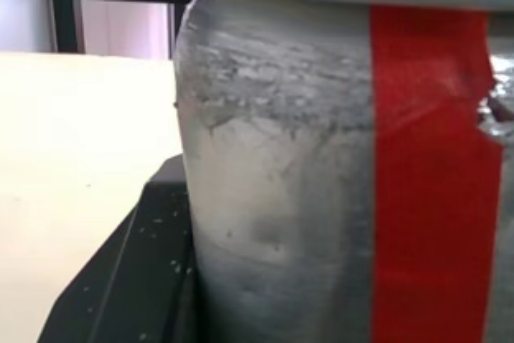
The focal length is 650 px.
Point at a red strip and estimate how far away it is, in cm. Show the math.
Location: (437, 172)
Endpoints: (373, 262), (490, 264)
Span in pixels = sqrt((490 - 373)^2 + (264 - 262)^2) = 117 px
Real span ≈ 1.0 cm
Distance = focal length * real span / span in pixels = 650 * 1.0 / 117 = 5.6 cm
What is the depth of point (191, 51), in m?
0.06
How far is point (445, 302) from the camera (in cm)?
5.8
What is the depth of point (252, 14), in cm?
6.0
